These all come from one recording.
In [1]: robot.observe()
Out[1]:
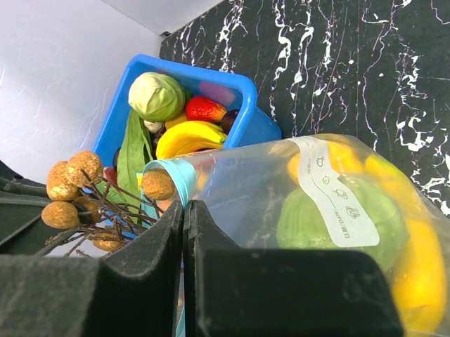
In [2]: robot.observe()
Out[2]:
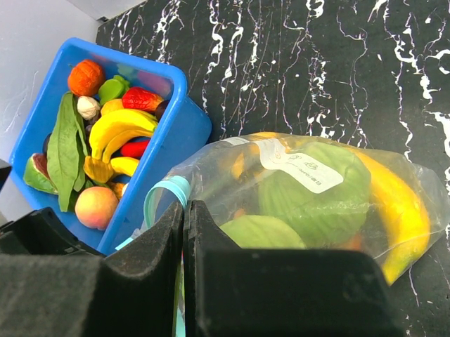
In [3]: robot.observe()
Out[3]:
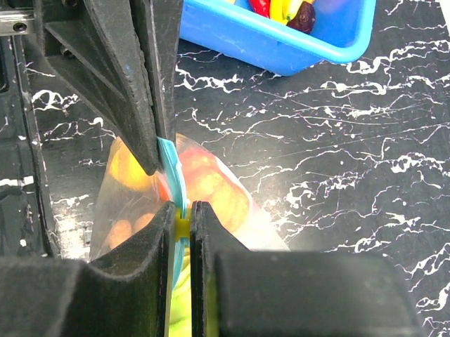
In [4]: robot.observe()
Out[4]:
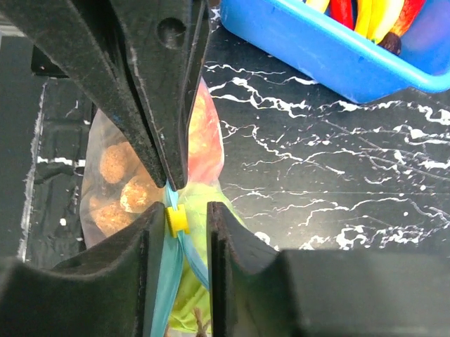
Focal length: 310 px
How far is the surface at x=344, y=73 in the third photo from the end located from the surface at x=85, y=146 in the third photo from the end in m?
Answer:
0.433
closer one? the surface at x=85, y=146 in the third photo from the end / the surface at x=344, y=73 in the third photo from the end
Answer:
surface at x=344, y=73 in the third photo from the end
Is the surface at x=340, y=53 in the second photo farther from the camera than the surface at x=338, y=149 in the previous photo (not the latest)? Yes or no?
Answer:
no
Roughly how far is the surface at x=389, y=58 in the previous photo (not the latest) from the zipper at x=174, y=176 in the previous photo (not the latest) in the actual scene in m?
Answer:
0.529
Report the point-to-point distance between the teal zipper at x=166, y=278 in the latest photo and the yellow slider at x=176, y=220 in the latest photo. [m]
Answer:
0.026
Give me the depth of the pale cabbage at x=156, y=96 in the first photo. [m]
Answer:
0.506
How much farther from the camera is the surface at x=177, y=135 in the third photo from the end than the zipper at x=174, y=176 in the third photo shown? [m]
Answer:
0.279
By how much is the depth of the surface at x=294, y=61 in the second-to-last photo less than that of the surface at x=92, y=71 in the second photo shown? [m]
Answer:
0.166
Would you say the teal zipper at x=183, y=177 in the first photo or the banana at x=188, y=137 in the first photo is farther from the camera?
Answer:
banana
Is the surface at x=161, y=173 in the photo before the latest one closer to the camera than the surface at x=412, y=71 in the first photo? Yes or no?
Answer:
yes
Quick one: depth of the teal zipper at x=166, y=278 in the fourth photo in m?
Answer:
0.135
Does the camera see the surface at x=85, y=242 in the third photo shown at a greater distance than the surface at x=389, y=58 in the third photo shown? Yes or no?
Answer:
no
